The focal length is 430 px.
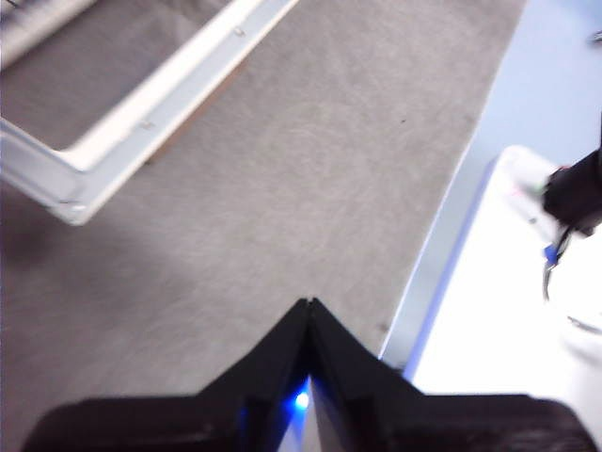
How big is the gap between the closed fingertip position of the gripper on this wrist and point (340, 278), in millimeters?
226

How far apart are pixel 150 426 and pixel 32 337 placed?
27.8 centimetres

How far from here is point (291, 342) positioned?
100mm

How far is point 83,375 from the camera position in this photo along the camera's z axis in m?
0.28

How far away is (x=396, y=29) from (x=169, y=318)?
38.9cm

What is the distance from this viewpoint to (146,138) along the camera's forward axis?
30.3 centimetres

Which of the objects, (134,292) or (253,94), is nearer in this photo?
(134,292)

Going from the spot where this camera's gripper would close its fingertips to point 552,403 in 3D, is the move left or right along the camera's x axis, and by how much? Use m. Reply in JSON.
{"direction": "right", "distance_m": 0.031}

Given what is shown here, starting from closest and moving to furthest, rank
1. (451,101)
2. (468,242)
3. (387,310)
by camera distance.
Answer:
(387,310)
(468,242)
(451,101)

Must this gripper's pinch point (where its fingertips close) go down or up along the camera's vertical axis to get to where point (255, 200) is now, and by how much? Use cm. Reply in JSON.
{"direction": "up", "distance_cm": 5.2}

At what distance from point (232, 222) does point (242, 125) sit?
0.311ft

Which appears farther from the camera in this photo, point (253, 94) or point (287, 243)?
point (253, 94)

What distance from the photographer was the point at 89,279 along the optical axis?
0.30 metres

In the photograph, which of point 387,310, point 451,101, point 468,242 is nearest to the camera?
point 387,310

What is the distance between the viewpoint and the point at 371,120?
1.378ft

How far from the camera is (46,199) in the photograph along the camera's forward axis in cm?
27.0

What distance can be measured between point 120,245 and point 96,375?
0.09m

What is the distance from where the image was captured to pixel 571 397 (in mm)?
361

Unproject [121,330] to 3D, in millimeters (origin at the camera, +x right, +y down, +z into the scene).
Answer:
(-126, 70, 292)

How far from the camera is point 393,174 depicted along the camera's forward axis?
1.317ft

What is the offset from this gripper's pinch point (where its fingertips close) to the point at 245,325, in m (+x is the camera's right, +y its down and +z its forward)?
(-0.047, 0.043, 0.191)

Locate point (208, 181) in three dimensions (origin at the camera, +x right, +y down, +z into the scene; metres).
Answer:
(-0.082, -0.038, 0.352)

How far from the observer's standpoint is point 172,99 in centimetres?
32.2

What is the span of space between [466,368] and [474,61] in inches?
13.46

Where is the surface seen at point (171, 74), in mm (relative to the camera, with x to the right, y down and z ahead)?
(-105, -117, 331)

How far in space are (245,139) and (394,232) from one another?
0.506ft
